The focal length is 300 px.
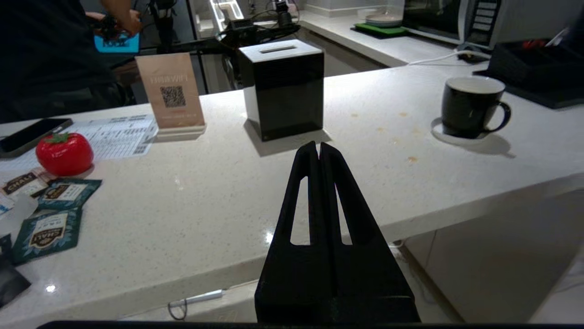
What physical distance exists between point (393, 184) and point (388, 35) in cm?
112.4

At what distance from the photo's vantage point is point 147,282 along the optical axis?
0.340 metres

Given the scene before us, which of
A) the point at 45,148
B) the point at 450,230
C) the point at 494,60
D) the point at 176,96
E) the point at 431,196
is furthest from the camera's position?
the point at 450,230

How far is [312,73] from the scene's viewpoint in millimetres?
562

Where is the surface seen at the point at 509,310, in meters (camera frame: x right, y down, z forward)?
(0.630, 0.415, 0.850)

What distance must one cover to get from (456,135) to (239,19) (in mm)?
1475

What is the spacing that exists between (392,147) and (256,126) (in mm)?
281

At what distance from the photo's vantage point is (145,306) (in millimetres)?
347

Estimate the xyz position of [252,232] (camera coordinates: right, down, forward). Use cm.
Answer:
(-5.4, 8.6, 39.6)

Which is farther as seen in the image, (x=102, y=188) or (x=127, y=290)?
(x=102, y=188)

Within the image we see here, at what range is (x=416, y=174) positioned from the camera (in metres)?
0.484

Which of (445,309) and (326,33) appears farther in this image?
(326,33)

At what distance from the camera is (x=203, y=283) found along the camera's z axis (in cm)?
35.4

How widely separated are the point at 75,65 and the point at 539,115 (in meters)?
1.181

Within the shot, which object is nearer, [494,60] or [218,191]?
[218,191]

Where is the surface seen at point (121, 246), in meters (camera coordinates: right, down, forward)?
(-0.227, 0.104, 0.386)

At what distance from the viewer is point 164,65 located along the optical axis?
59.5cm

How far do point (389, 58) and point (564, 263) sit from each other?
0.814 meters

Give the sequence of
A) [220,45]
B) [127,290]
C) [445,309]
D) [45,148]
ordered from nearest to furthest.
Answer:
[127,290] → [45,148] → [445,309] → [220,45]

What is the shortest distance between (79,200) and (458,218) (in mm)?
584

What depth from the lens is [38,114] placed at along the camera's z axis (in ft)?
2.760

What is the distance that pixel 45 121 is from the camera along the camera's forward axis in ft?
2.421

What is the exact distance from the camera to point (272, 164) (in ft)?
1.755
